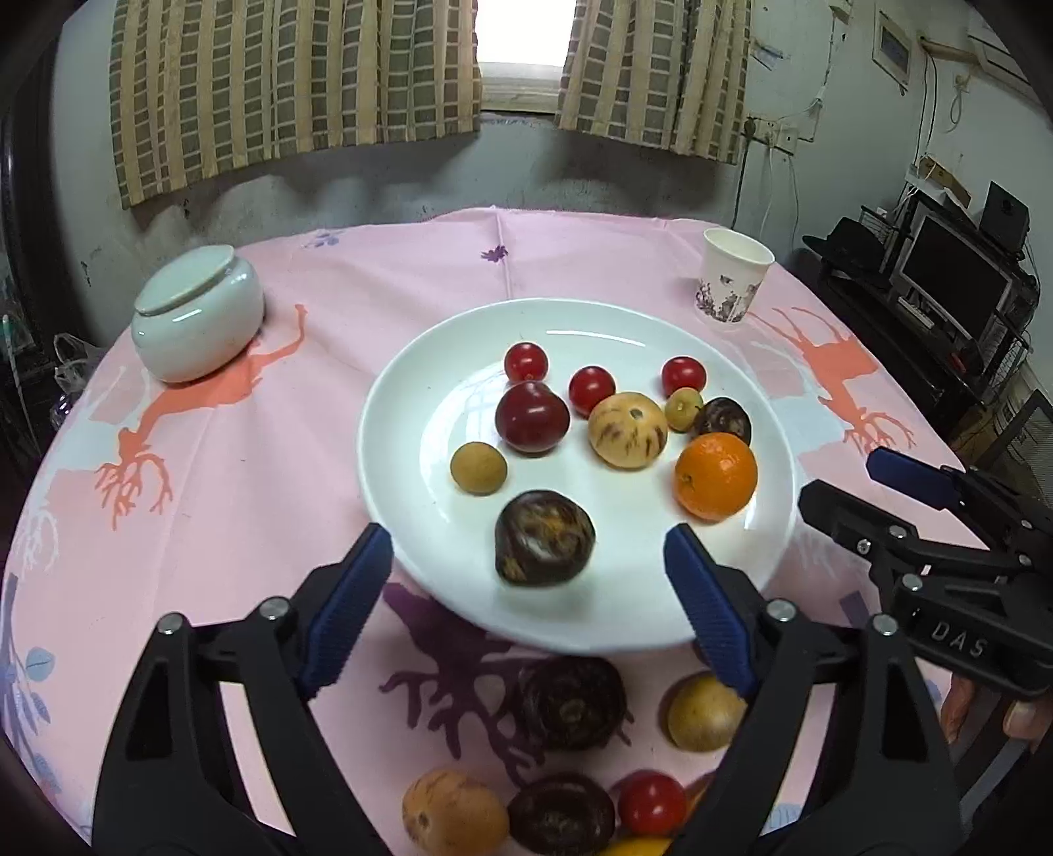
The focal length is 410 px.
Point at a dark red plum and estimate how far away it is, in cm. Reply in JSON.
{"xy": [532, 417], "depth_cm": 21.5}
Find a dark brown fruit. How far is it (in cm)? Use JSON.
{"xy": [543, 547], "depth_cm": 16.7}
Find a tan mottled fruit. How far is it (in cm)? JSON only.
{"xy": [627, 428], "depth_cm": 21.0}
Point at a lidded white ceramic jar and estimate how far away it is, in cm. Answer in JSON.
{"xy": [198, 317], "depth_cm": 23.5}
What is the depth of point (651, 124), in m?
0.650
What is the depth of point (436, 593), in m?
0.146
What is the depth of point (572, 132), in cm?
77.5
